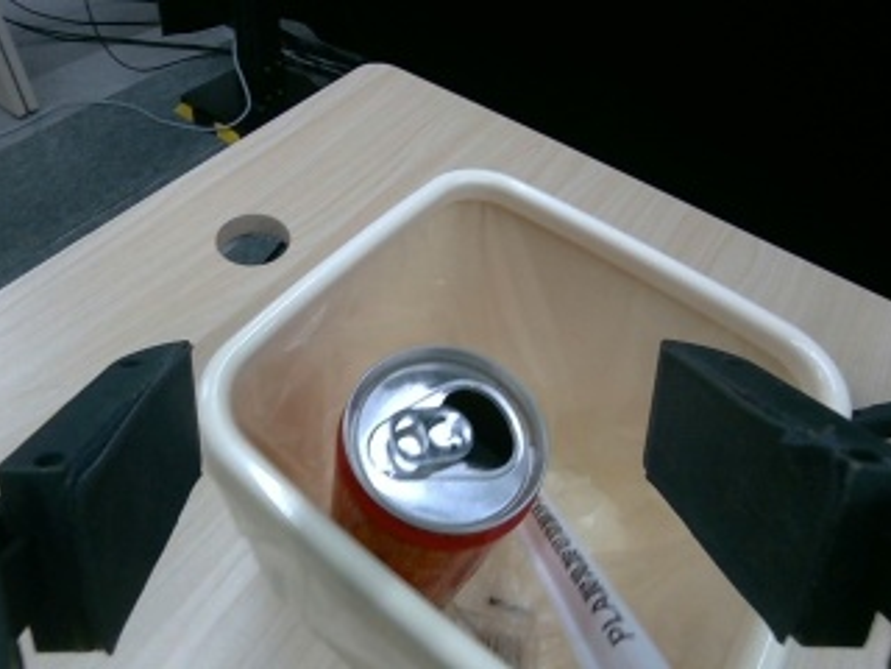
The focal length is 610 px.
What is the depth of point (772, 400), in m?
0.078
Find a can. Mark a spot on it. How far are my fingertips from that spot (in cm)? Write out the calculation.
Where the fingertips would meet: at (429, 375), depth ≈ 11.4 cm
Can: at (441, 436), depth ≈ 15.8 cm
Forward = object depth - fingertip depth = 15.8 - 11.4 = 4.4 cm
Right of the fingertips ≈ 0.7 cm
Down from the fingertips ≈ 1.9 cm
Distance = √(forward² + right² + down²) = √(4.4² + 0.7² + 1.9²) = 4.8 cm
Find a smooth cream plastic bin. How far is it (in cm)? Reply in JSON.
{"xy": [483, 271], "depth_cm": 26.2}
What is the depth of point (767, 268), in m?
0.434
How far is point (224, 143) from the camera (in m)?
1.491
